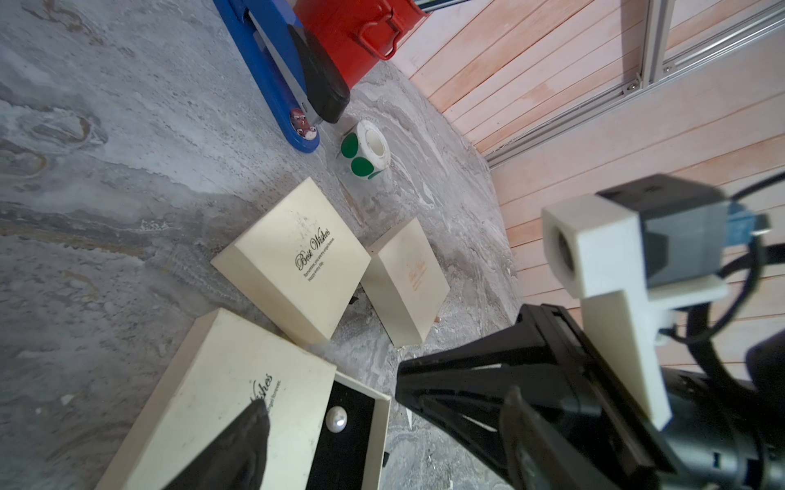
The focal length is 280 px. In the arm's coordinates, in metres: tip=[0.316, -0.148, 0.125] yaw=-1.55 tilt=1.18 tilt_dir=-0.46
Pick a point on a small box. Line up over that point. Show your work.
Small box: at (404, 283)
Where the gripper would land: (243, 408)
Gap right in the image ≈ 0.109 m
Gap up in the image ≈ 0.095 m
Image right, in the arm's axes = (cos(yaw), sin(yaw)) = (cos(-1.55), sin(-1.55)) = (0.021, -1.000)
Image up, in the arm's axes = (-sin(yaw), cos(yaw)) = (1.000, 0.021)
Move = gap right × image right + gap up × image up = 0.109 × (0.021, -1.000) + 0.095 × (1.000, 0.021) = (0.097, -0.107) m
Target = tip + move = (0.316, -0.148) + (0.097, -0.107) = (0.413, -0.255) m
Length of the move = √(0.097² + (-0.107)²) = 0.144 m
Lined up before the move (within 0.02 m)? 0.144 ≥ 0.02, so no
